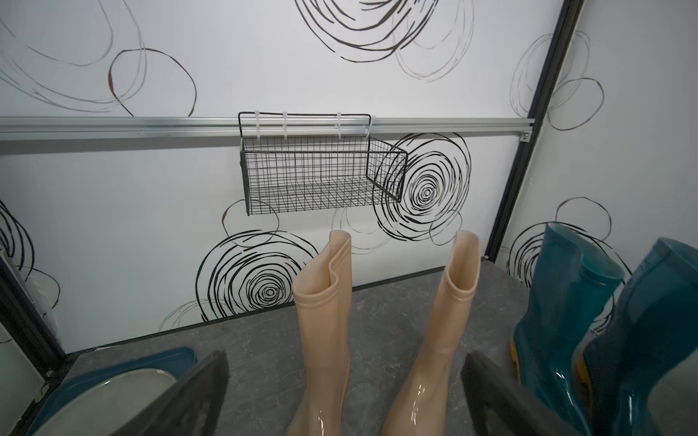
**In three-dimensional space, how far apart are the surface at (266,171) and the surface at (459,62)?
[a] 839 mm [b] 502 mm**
b

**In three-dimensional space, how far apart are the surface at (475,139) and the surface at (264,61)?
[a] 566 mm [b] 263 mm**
a

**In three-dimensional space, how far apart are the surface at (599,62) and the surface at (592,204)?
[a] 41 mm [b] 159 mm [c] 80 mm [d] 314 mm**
d

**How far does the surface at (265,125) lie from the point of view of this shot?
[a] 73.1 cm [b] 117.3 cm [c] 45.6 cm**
c

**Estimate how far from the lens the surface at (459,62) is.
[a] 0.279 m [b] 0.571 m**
b

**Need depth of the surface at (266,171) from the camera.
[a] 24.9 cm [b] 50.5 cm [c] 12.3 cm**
b

